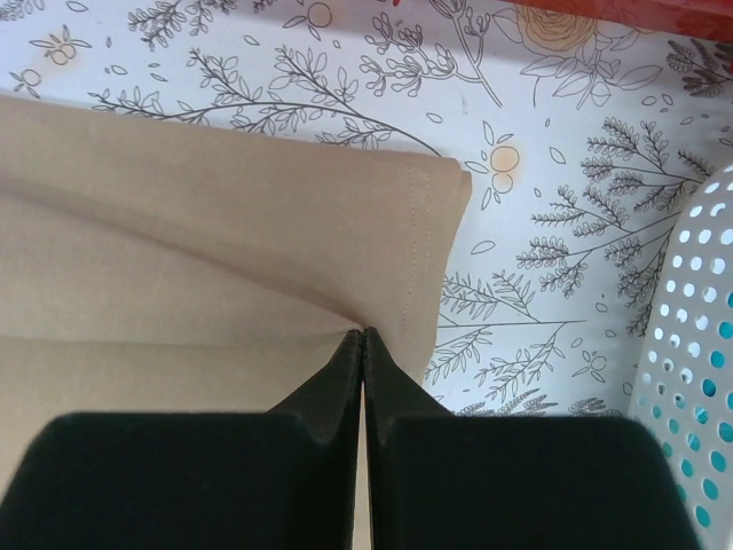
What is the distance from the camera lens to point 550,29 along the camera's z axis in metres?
0.18

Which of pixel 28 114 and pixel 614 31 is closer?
pixel 28 114

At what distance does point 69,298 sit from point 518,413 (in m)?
0.21

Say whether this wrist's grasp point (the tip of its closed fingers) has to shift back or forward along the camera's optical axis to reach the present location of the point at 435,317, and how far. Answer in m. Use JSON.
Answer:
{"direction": "forward", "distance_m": 0.054}

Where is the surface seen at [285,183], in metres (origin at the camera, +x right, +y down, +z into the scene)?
(-0.032, -0.039, 0.180)

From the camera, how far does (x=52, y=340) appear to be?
0.18m

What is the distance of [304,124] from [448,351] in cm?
11.8

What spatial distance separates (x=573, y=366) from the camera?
0.22 metres

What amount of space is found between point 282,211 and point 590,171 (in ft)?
0.45

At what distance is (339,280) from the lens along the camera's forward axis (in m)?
0.19

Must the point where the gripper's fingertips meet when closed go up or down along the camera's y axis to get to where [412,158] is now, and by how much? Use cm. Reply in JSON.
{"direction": "up", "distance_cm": 6.9}

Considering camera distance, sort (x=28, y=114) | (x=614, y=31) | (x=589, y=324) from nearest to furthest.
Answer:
(x=28, y=114) → (x=614, y=31) → (x=589, y=324)

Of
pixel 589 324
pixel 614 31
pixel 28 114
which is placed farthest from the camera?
pixel 589 324

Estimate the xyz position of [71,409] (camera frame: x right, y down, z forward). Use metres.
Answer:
(-0.125, 0.055, 0.188)

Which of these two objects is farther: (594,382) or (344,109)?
(594,382)

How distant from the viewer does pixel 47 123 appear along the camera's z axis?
164 mm

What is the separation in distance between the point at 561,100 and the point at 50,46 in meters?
0.20

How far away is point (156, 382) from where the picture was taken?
0.19 meters

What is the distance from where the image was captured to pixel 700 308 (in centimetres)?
17.5

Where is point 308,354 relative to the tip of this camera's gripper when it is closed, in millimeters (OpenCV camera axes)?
(-24, 13, 47)

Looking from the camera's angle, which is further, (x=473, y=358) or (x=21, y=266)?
(x=473, y=358)

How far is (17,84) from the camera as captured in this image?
0.16 metres

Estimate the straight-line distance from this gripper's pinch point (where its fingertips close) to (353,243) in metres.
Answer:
0.05

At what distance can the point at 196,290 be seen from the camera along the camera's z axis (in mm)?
181

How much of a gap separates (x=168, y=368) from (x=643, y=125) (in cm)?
23.1

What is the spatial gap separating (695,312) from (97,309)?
0.24m

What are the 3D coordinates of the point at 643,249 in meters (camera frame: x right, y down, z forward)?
(0.130, -0.015, 0.210)
